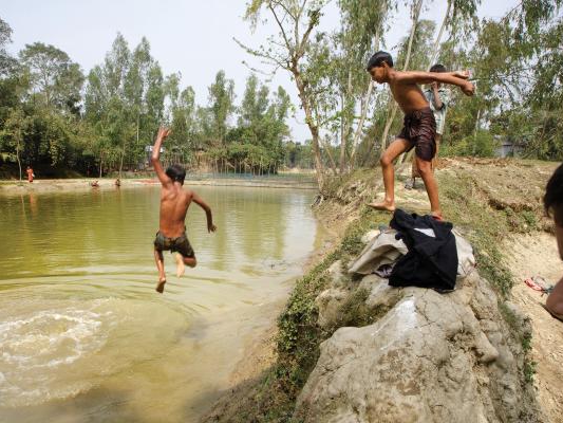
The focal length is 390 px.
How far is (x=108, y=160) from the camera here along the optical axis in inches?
1809

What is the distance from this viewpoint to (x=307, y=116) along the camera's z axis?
18.4 m

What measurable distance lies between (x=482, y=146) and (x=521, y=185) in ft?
35.9

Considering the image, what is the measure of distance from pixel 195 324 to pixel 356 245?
3.59 m

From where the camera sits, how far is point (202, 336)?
671 centimetres

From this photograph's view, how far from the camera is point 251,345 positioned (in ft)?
20.0

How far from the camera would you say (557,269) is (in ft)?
29.7

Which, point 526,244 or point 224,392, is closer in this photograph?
point 224,392

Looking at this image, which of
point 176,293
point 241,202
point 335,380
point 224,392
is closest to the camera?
point 335,380

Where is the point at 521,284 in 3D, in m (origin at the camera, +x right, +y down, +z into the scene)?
(4.36, 1.34, 7.54)

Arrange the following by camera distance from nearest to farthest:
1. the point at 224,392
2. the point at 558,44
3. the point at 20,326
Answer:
the point at 224,392 < the point at 20,326 < the point at 558,44

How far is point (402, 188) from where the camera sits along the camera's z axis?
9.52 metres

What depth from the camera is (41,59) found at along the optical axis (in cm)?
5577

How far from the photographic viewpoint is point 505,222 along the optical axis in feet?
33.9

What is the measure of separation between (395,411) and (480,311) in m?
1.63

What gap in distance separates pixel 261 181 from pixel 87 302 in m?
38.0

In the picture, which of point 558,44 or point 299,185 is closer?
point 558,44

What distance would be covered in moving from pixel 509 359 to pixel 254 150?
189 ft

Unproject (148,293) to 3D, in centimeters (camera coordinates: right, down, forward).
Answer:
(-306, 187, 881)

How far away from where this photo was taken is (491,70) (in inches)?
846

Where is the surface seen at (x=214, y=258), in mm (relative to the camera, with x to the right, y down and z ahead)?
(-1977, 1385, 11471)

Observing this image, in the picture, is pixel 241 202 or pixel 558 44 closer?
pixel 558 44

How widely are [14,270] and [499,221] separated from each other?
41.0ft
